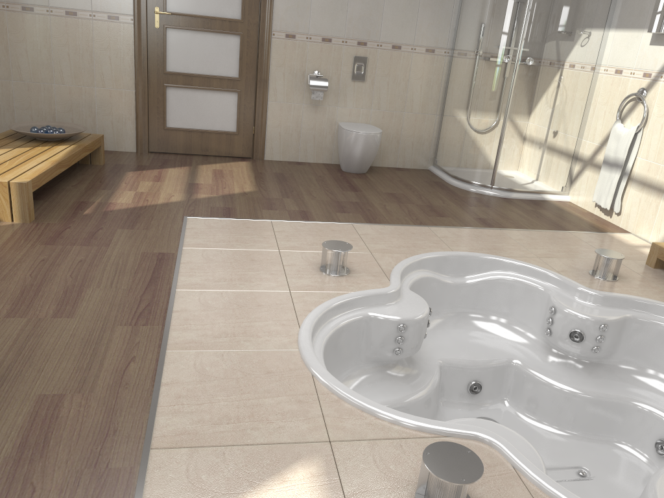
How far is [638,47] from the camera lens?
3.99m

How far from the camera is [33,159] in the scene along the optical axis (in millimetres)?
3405

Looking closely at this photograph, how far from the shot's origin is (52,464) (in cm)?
145

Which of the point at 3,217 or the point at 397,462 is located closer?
the point at 397,462

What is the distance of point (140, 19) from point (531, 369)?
12.4ft

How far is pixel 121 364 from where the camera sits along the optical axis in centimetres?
189

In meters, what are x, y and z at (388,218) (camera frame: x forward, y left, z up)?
(3.74, -0.37, 0.20)

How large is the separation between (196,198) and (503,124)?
7.91 ft

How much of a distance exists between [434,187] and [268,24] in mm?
1883

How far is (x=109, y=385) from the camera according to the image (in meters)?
1.78

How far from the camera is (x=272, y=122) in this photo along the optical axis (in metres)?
4.93

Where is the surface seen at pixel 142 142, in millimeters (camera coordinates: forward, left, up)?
(4790, 1580, 883)

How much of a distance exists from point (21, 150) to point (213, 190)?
1.19m

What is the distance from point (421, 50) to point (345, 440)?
4.06m

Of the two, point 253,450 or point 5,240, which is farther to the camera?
point 5,240

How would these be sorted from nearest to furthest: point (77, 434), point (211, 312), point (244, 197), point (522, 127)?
point (77, 434)
point (211, 312)
point (244, 197)
point (522, 127)

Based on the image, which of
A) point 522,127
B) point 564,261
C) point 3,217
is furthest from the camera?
point 522,127

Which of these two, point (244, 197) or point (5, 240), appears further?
point (244, 197)

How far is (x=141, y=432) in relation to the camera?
1595mm

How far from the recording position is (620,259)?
9.93 feet

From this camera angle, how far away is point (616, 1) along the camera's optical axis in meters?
4.21

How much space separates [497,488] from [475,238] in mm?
2177

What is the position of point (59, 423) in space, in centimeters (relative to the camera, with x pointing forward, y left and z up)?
(159, 76, -48)
